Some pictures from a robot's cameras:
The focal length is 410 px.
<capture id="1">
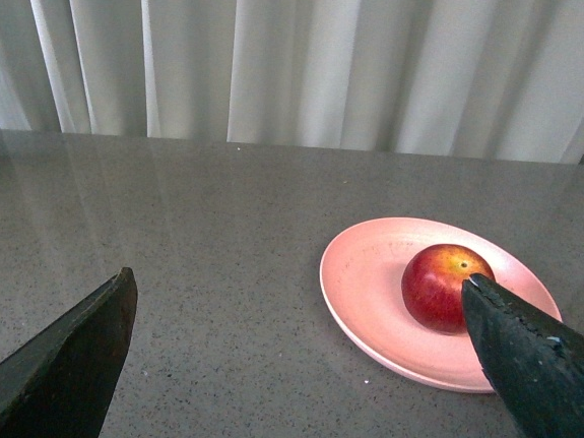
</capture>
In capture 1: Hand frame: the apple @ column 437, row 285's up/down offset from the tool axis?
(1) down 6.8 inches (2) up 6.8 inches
1
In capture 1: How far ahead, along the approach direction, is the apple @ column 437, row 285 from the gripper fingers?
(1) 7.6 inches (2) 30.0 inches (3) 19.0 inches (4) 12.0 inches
1
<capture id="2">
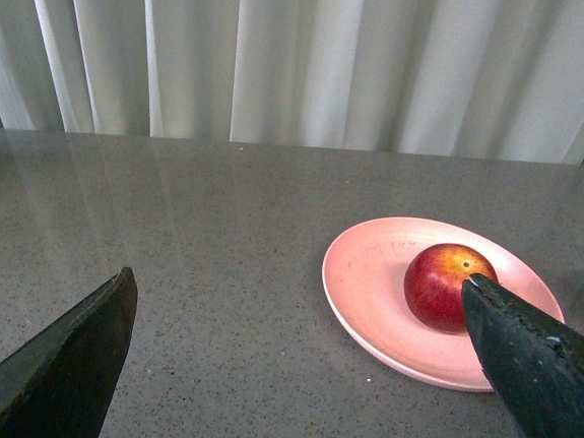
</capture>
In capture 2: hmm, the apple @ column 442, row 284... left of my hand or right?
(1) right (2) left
1
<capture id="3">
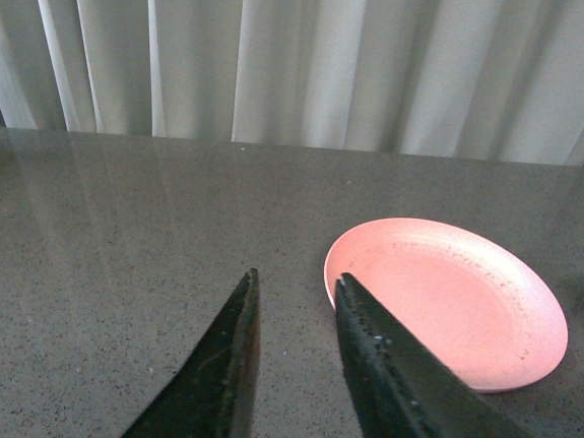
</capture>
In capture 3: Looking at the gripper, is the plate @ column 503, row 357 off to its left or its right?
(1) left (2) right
2
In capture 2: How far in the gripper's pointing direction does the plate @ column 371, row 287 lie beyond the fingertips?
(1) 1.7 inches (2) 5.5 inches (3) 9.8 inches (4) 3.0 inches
3
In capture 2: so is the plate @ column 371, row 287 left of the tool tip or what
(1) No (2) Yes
1
